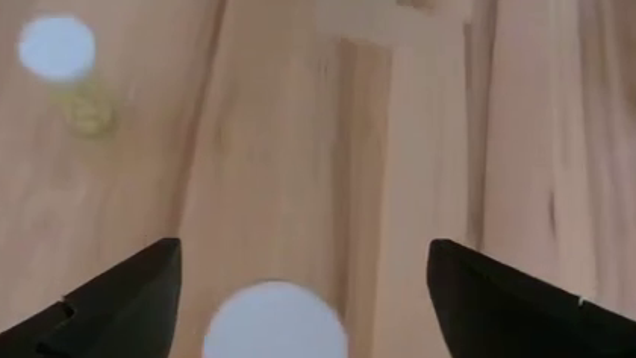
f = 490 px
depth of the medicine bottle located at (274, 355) Estimated at 14.8 centimetres.
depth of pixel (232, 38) Estimated at 25.3 centimetres.
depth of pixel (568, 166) Estimated at 27.8 centimetres.
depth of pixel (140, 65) Estimated at 23.6 centimetres.
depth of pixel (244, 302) Estimated at 15.1 centimetres.
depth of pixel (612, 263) Estimated at 26.6 centimetres.
